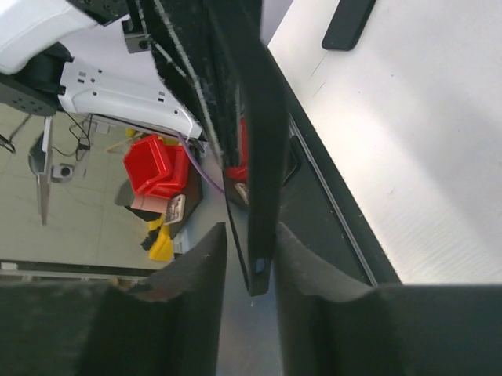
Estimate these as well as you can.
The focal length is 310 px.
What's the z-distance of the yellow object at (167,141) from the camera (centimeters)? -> 87
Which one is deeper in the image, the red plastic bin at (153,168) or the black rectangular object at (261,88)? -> red plastic bin
